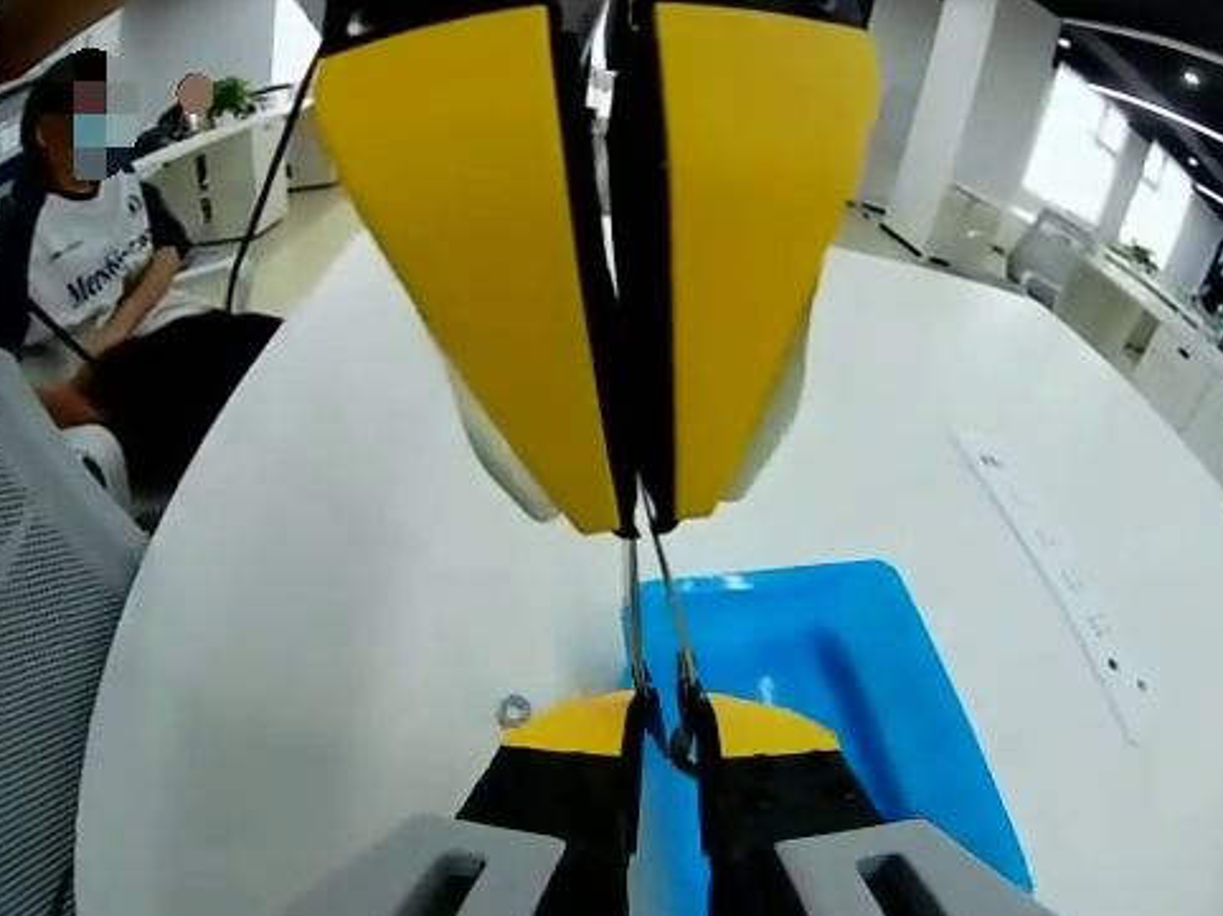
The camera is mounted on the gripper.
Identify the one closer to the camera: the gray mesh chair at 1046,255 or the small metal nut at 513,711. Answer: The small metal nut is nearer the lens.
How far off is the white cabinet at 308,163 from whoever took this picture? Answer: The white cabinet at 308,163 sits about 291.3 cm away.
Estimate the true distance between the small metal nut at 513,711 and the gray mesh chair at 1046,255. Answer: It's about 309.1 cm.
